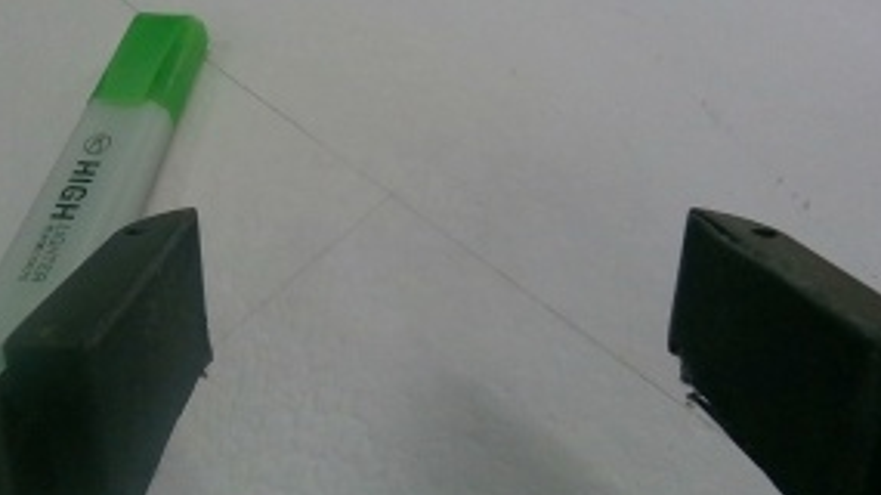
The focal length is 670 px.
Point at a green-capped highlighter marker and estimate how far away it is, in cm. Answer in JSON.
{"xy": [91, 202], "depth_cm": 16.2}
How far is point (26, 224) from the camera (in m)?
0.158
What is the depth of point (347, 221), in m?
0.176
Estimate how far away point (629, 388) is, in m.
0.147
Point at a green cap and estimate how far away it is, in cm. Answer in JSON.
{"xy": [156, 66], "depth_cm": 19.2}
